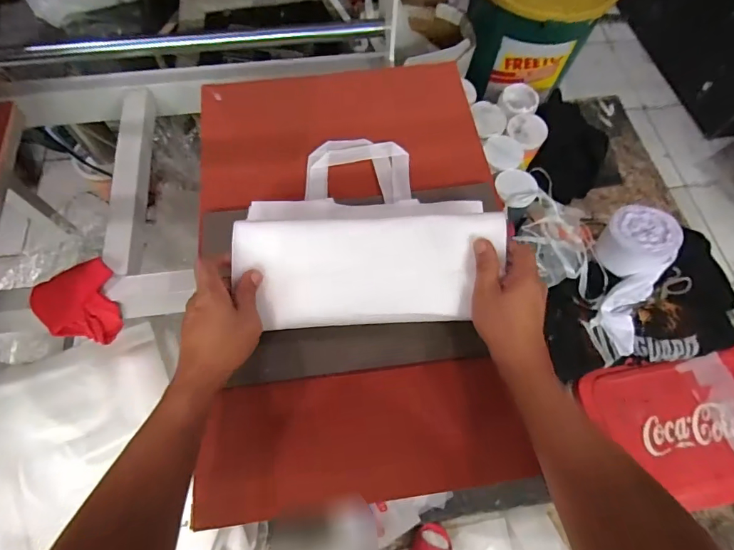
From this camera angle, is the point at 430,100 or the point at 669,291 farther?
the point at 669,291

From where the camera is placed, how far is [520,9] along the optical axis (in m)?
1.25

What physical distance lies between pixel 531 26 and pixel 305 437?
52.97 inches

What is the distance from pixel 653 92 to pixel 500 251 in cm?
182.0

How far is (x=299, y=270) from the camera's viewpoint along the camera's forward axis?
0.47 metres

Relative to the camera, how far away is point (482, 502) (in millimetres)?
1186

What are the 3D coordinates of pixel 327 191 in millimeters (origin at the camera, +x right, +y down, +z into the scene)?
(-54, -114, 569)

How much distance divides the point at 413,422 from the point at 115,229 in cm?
52.4

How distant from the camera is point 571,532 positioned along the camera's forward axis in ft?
1.15

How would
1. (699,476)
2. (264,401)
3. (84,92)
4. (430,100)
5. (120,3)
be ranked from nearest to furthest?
(264,401) → (430,100) → (84,92) → (699,476) → (120,3)

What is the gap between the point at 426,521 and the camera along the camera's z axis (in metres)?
1.19

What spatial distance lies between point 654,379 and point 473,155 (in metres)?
0.69

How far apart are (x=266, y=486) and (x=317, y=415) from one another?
0.09m

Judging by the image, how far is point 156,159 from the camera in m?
1.13

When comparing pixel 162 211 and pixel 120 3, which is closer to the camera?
pixel 162 211

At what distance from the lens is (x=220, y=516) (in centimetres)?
42.6

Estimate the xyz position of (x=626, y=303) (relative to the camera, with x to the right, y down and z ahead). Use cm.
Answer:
(58.5, 6.3, 94.5)

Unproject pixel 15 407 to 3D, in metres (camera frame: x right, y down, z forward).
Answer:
(-0.568, 0.213, 0.677)

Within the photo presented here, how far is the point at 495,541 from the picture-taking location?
1.18 metres

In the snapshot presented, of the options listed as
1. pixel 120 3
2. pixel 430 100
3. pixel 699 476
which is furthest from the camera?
pixel 120 3

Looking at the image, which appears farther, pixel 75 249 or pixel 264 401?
pixel 75 249

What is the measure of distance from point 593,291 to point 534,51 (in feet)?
2.69

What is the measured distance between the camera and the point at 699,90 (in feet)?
5.47
